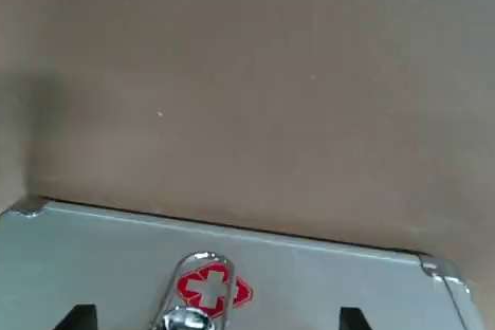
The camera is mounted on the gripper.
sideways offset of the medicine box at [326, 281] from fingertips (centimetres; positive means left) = -4.7
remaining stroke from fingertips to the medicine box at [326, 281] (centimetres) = 3.7
